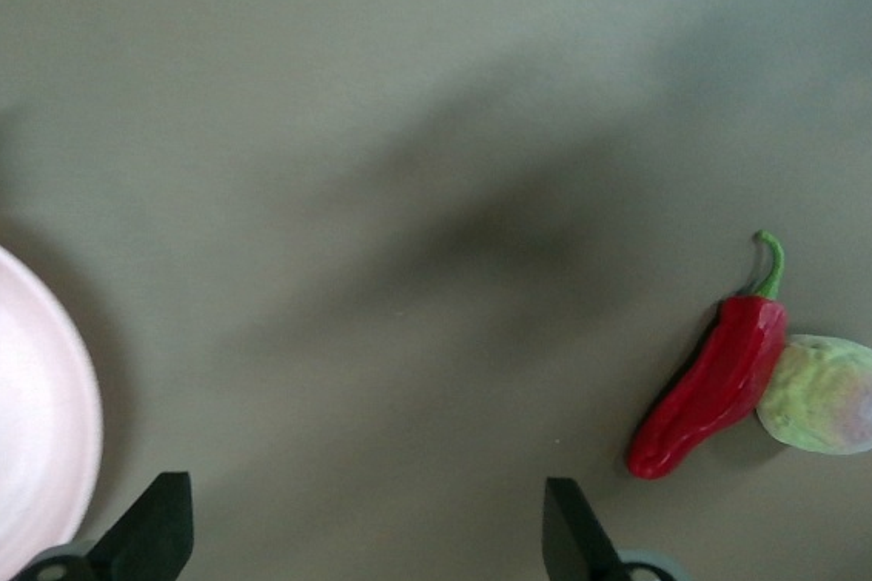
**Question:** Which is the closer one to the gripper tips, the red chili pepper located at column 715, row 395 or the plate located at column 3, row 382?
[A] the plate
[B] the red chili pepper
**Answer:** [A] the plate

